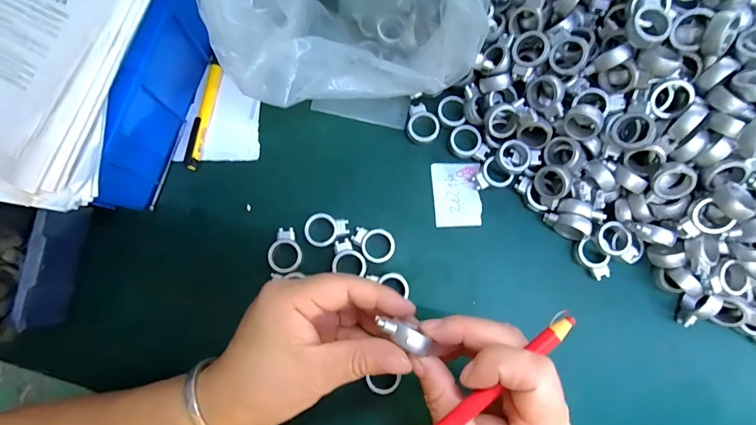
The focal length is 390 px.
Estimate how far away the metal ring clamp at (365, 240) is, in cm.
29.9
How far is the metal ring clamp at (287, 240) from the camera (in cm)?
29.9
